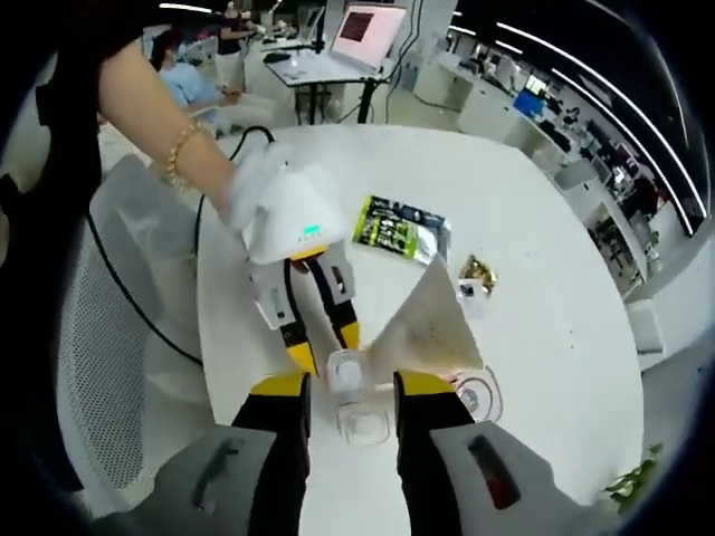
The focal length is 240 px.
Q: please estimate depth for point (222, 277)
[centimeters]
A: 28.8 centimeters
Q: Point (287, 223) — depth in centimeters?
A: 12.7 centimeters
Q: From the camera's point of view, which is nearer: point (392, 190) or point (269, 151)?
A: Point (269, 151)
